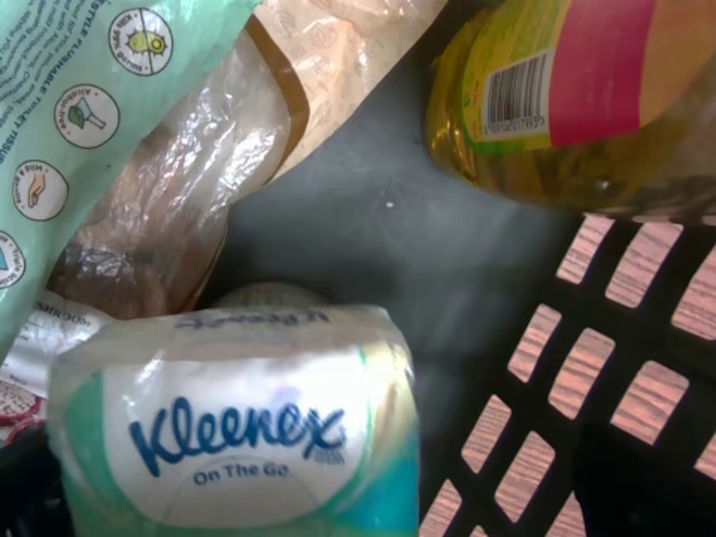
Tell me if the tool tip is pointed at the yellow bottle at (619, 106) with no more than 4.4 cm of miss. No.
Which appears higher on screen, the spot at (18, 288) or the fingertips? The spot at (18, 288).
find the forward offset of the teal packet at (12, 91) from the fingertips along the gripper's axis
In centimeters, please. About 4 cm.
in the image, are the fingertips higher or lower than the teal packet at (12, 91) Lower.
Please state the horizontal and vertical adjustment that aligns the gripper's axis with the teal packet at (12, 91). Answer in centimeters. 7 cm left, 6 cm up.
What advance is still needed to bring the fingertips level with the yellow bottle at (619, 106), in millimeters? About 13 mm.
